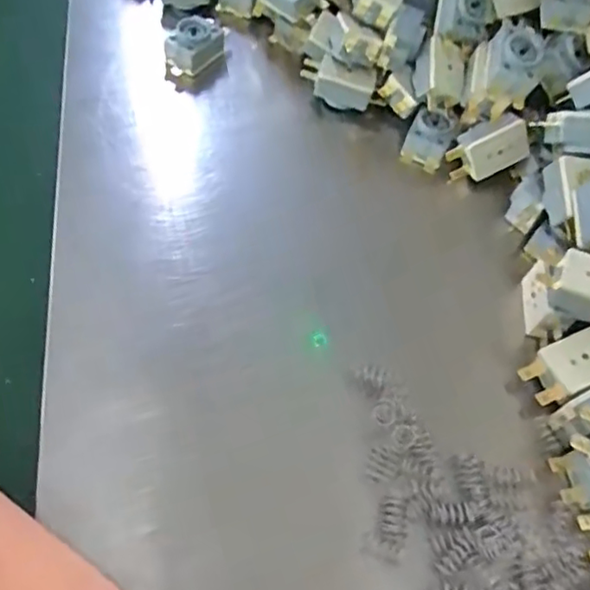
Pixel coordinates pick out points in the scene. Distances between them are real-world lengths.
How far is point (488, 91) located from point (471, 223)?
81 millimetres

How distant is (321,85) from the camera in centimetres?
41.7

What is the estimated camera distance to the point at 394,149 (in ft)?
1.408

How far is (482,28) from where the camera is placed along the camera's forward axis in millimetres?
404

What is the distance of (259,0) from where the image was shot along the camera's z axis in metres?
0.460

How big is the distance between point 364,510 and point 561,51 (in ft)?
0.963

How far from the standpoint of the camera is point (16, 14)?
0.833 metres

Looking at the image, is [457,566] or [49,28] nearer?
[457,566]

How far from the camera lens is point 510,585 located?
0.269 metres

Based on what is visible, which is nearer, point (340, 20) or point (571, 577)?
point (571, 577)

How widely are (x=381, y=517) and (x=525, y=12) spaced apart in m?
0.343

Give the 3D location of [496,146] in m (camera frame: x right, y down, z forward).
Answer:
(0.124, -0.091, 0.391)

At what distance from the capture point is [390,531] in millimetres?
278

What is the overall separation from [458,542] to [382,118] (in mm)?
275

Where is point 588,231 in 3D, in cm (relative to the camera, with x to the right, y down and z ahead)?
(15.1, -3.3, 32.9)

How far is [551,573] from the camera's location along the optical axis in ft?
0.901

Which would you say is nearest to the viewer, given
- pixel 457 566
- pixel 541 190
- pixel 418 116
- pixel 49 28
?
pixel 457 566

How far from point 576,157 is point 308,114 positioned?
0.172m

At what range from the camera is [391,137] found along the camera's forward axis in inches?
16.94

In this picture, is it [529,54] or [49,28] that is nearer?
[529,54]

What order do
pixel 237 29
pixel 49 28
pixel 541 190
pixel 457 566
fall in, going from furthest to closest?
pixel 49 28
pixel 237 29
pixel 541 190
pixel 457 566

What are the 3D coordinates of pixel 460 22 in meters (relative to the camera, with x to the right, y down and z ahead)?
(0.103, -0.170, 0.395)

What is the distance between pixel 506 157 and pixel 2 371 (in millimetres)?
651
